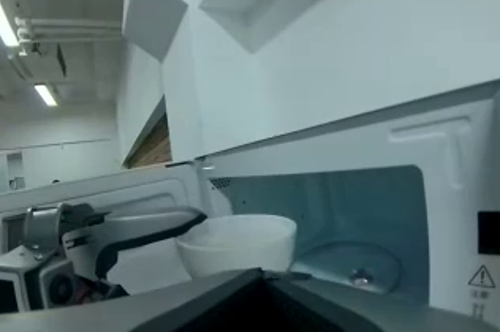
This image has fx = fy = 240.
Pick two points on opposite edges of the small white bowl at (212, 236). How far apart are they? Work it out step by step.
True span ~ 8.4 cm
Opposite edges: (178, 249), (295, 240)
Span in pixels = sqrt((295 - 178)**2 + (249 - 240)**2) = 117 px
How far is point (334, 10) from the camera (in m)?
0.438
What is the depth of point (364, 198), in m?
0.418
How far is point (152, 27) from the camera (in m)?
0.733
